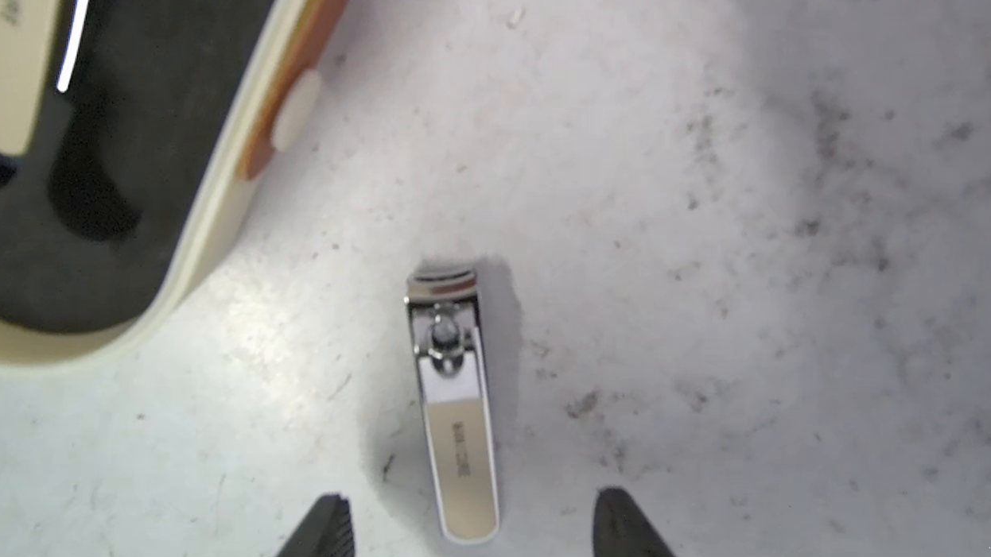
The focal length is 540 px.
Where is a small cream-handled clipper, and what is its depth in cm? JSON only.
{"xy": [441, 293], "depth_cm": 9.5}
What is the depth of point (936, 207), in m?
0.097
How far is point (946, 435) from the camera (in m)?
0.110
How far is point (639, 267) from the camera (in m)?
0.098
